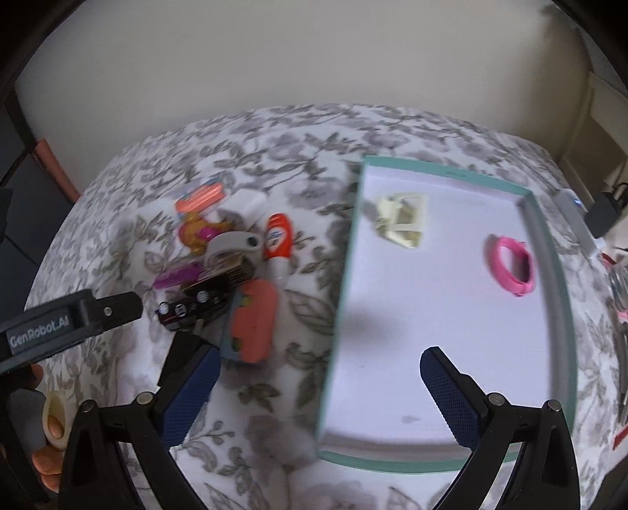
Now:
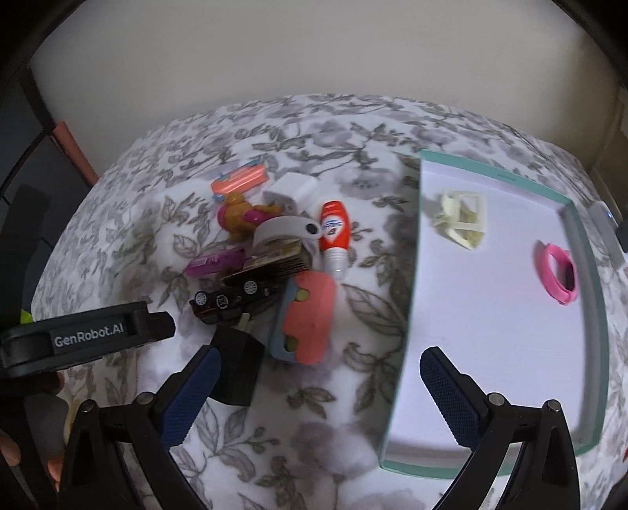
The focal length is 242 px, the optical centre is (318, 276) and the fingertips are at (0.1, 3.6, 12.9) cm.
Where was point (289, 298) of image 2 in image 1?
[236, 304]
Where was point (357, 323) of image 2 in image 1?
[298, 324]
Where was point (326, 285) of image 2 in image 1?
[267, 291]
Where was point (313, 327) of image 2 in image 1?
[255, 329]
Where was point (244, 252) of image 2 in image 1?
[198, 266]
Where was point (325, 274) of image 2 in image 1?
[268, 281]
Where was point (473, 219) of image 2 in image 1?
[413, 220]
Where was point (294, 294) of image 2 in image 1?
[240, 301]
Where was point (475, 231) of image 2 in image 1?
[413, 231]
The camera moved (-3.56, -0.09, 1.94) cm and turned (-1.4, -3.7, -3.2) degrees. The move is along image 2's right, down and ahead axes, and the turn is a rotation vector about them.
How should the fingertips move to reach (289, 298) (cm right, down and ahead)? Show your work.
Same point in image 1: (236, 304)
Lens distortion: too large to triangulate
Estimated depth ~ 17.7 cm
Right of the camera = (x - centre x) * depth / focal length = (289 - 318) * 17.7 / 242 = -2.1 cm
Down from the camera = (y - centre y) * depth / focal length = (298 - 276) * 17.7 / 242 = 1.6 cm
From the fingertips = (right, down, depth) - fingertips = (-2.1, 1.6, 17.7) - (0.1, 3.6, 12.9) = (-2.2, -2.0, 4.8) cm
Between the fingers? no
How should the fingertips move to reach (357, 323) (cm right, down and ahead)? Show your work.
Same point in image 1: (298, 324)
Lens distortion: small
Corrected for the turn = (298, 324) rotated by (1.4, 3.7, 3.2) degrees = (311, 317)
Disparity in x = 311 - 357 = -46 px
Pixels from centre = 311 - 318 = -7 px
Depth = (focal length * move right - pixels from centre * move ahead) / disparity = (242 * (-3.56) - (-7) * 1.94) / (-46) = (-861.52 - (-13.58)) / (-46) = -847.94 / (-46) = 18.4 cm
Right of the camera = (x - centre x) * depth / focal length = (357 - 318) * 18.4 / 242 = 3.0 cm
Down from the camera = (y - centre y) * depth / focal length = (323 - 276) * 18.4 / 242 = 3.6 cm
From the fingertips = (right, down, depth) - fingertips = (3.0, 3.6, 18.4) - (0.1, 3.6, 12.9) = (2.9, 0.0, 5.5) cm
Between the fingers? no
